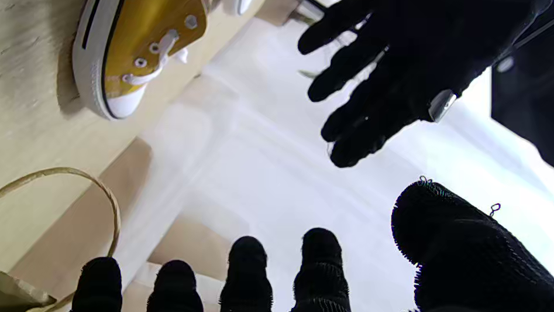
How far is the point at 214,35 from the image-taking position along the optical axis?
64.3 cm

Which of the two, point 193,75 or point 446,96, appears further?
point 193,75

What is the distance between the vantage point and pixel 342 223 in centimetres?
70.1

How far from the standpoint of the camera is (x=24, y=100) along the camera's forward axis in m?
0.225

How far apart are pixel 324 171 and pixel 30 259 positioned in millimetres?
571

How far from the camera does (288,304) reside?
22.49 inches

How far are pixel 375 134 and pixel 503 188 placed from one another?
98.4 centimetres

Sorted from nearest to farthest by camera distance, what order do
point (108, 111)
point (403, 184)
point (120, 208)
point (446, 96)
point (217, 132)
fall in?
1. point (446, 96)
2. point (108, 111)
3. point (120, 208)
4. point (217, 132)
5. point (403, 184)

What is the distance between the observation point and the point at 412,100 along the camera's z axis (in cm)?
20.2

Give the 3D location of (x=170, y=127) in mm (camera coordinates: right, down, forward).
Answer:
(-216, -57, 629)

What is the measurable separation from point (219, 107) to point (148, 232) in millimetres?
319

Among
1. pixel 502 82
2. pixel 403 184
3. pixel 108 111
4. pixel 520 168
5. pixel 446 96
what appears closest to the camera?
pixel 446 96

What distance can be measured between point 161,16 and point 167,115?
1.391 feet

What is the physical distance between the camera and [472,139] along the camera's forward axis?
1049 millimetres

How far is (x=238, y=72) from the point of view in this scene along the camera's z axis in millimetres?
791

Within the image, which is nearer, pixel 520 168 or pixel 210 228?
pixel 210 228

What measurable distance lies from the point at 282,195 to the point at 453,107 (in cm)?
74.4

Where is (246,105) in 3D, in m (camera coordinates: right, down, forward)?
(-0.073, -0.118, 0.749)

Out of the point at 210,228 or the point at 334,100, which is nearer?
the point at 210,228

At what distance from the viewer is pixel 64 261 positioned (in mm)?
430

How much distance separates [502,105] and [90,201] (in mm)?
4595

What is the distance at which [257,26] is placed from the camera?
90.7cm

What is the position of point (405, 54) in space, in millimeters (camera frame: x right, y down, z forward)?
(83, -67, 218)
